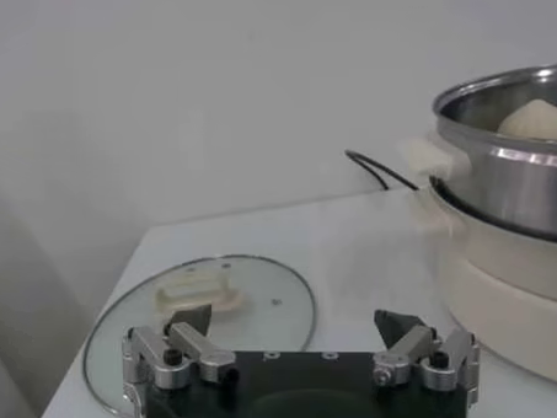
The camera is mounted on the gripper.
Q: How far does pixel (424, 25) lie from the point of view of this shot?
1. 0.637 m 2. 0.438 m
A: 1
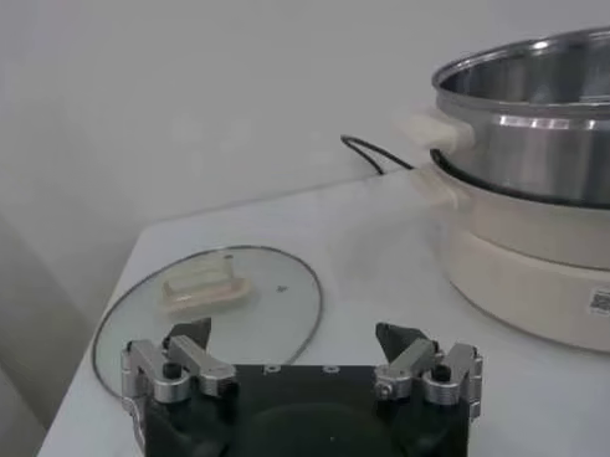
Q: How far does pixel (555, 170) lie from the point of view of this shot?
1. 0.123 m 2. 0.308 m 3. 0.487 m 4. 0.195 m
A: 2
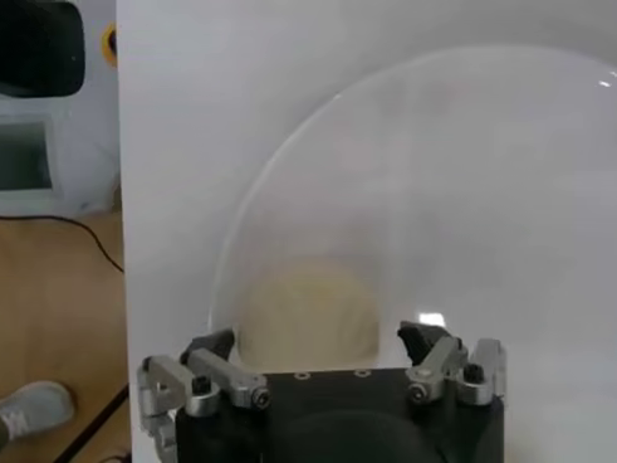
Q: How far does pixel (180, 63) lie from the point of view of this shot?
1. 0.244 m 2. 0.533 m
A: 1
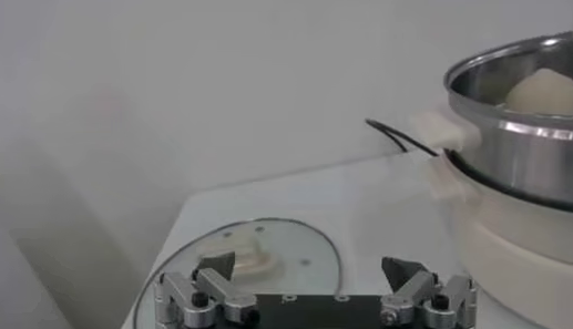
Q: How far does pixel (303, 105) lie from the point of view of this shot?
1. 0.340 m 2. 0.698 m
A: 2
